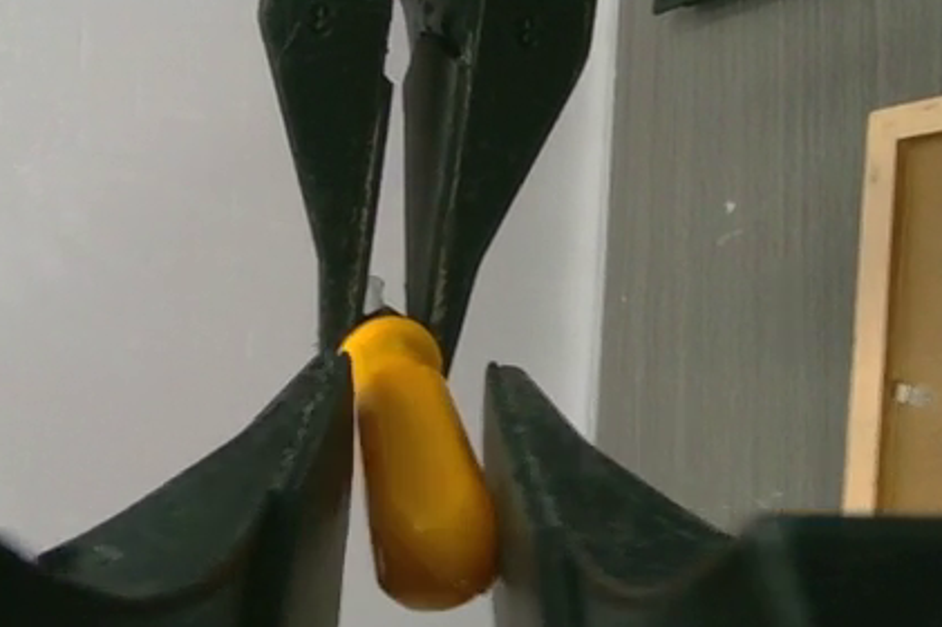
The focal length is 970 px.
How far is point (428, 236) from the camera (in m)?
0.186
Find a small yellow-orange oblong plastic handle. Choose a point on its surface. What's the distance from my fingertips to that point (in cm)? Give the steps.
Where the fingertips would meet: pixel (415, 380), depth ≈ 14.9 cm
Small yellow-orange oblong plastic handle: pixel (428, 498), depth ≈ 11.5 cm
Forward = object depth - fingertip depth = 11.5 - 14.9 = -3.4 cm
Right of the fingertips ≈ 0.2 cm
Down from the fingertips ≈ 1.0 cm
Total distance = √(forward² + right² + down²) = √((-3.4)² + 0.2² + 1.0²) = 3.5 cm
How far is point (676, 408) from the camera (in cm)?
53.6
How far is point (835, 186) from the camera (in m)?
0.461
